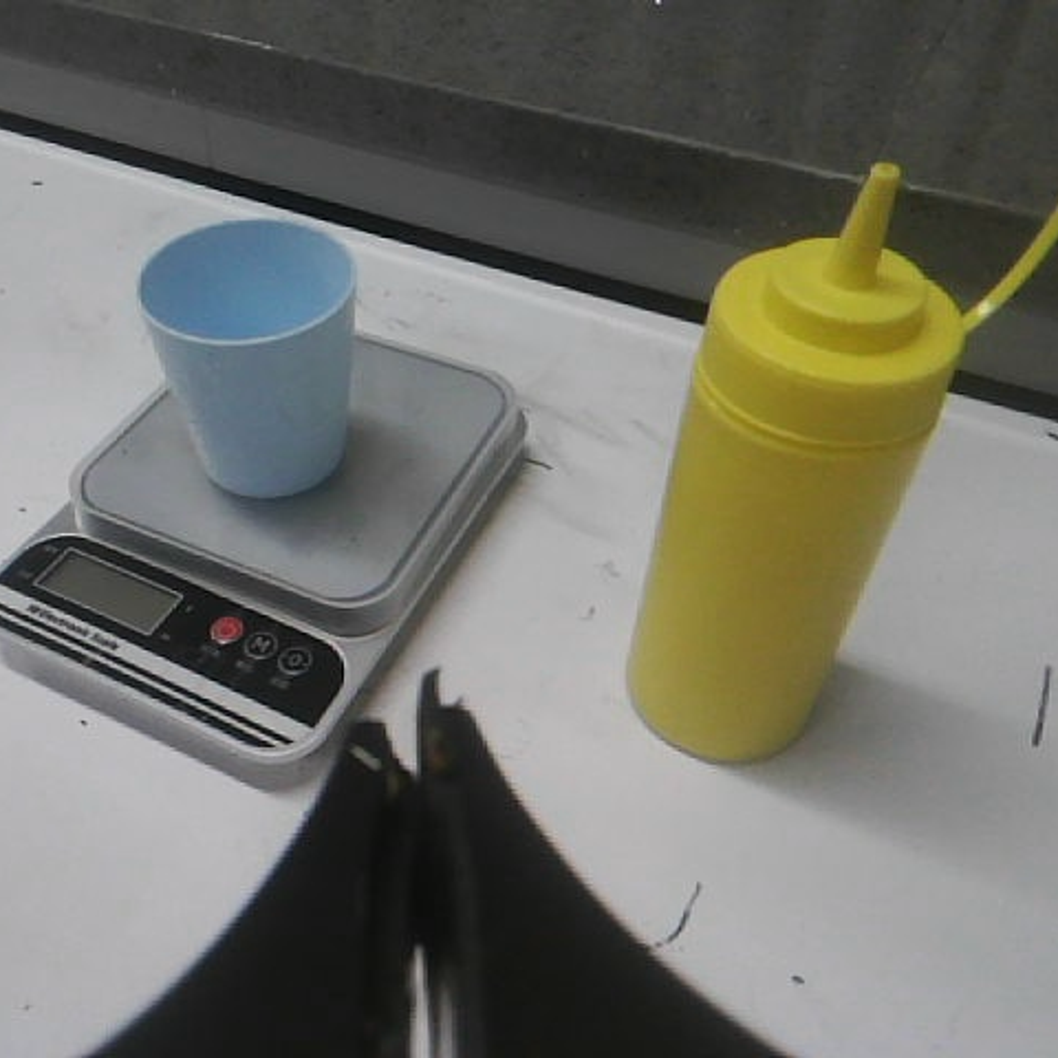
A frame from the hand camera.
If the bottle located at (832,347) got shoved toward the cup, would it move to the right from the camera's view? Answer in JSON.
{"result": "no"}
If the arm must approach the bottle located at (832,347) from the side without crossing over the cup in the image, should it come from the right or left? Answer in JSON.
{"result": "right"}
